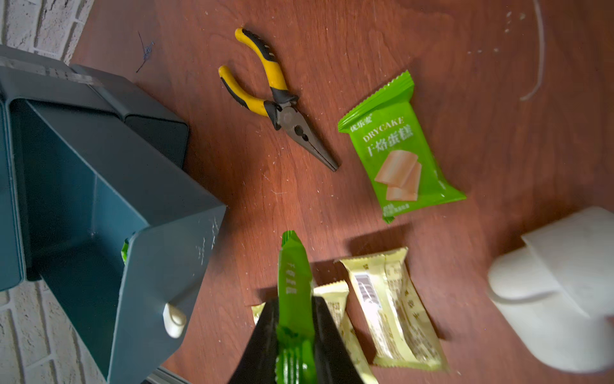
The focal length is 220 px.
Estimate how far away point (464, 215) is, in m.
0.132
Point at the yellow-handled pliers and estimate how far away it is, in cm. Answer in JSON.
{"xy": [284, 115], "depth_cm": 18.4}
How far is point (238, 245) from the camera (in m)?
0.252
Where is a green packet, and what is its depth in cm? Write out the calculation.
Position in the image: (380, 124)
Edge pixels: (371, 95), (422, 207)
Span in the image = sqrt((422 - 371)**2 + (207 - 95)**2) = 123 px
Actual span ~ 7.6 cm
Distance from the camera = focal length * actual span / span in the image = 220 * 7.6 / 123 = 13.6 cm
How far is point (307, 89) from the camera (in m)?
0.180
